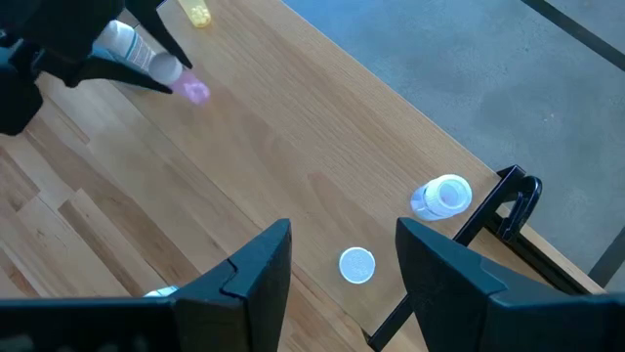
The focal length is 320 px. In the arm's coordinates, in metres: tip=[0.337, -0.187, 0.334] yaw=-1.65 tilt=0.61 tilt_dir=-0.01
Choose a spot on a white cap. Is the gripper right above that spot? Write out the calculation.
White cap: pixel (356, 262)
Spot straight below the gripper: (340, 248)
Gap right in the image ≈ 0.012 m
Gap up in the image ≈ -0.012 m
Image right, in the arm's axes = (cos(yaw), sin(yaw)) = (cos(-1.65), sin(-1.65)) = (-0.079, -0.997)
Image up, in the arm's axes = (-sin(yaw), cos(yaw)) = (0.997, -0.079)
Move = gap right × image right + gap up × image up = 0.012 × (-0.079, -0.997) + (-0.012) × (0.997, -0.079) = (-0.013, -0.011) m
Target = tip + move = (0.337, -0.187) + (-0.013, -0.011) = (0.324, -0.198) m
Distance to move = √((-0.013)² + (-0.011)²) = 0.017 m
Lined up (within 0.02 m)? 0.017 < 0.02, so yes
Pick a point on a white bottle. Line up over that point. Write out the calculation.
White bottle: pixel (441, 198)
Spot straight below the gripper: (340, 248)
Gap right in the image ≈ 0.079 m
Gap up in the image ≈ 0.035 m
Image right, in the arm's axes = (cos(yaw), sin(yaw)) = (cos(-1.65), sin(-1.65)) = (-0.079, -0.997)
Image up, in the arm's axes = (-sin(yaw), cos(yaw)) = (0.997, -0.079)
Move = gap right × image right + gap up × image up = 0.079 × (-0.079, -0.997) + 0.035 × (0.997, -0.079) = (0.029, -0.082) m
Target = tip + move = (0.337, -0.187) + (0.029, -0.082) = (0.366, -0.269) m
Distance to move = √(0.029² + (-0.082)²) = 0.087 m
Lined up already (within 0.02 m)? 0.087 ≥ 0.02, so no
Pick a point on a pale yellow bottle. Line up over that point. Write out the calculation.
Pale yellow bottle: pixel (200, 20)
Spot straight below the gripper: (340, 248)
Gap right in the image ≈ -0.146 m
Gap up in the image ≈ 0.240 m
Image right, in the arm's axes = (cos(yaw), sin(yaw)) = (cos(-1.65), sin(-1.65)) = (-0.079, -0.997)
Image up, in the arm's axes = (-sin(yaw), cos(yaw)) = (0.997, -0.079)
Move = gap right × image right + gap up × image up = -0.146 × (-0.079, -0.997) + 0.240 × (0.997, -0.079) = (0.251, 0.127) m
Target = tip + move = (0.337, -0.187) + (0.251, 0.127) = (0.588, -0.060) m
Distance to move = √(0.251² + 0.127²) = 0.281 m
Lined up already (within 0.02 m)? 0.281 ≥ 0.02, so no
